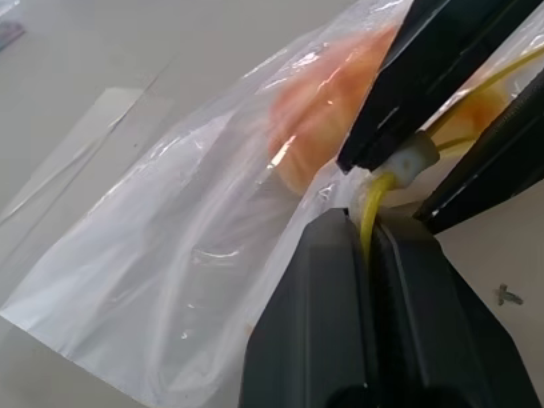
Which lies at a shorter distance from the camera: the surface at (107,138) or the small white slider near (408,162)?
(a) the surface at (107,138) (b) the small white slider near (408,162)
b

Report the depth value at the surface at (504,126).
(a) 17 cm (b) 9 cm
b

Of the surface at (96,152) and the surface at (408,231), which sits deeper in the scene?
(a) the surface at (408,231) (b) the surface at (96,152)
b

camera distance: the surface at (250,375) less than the surface at (67,162)?
(a) No (b) Yes
b

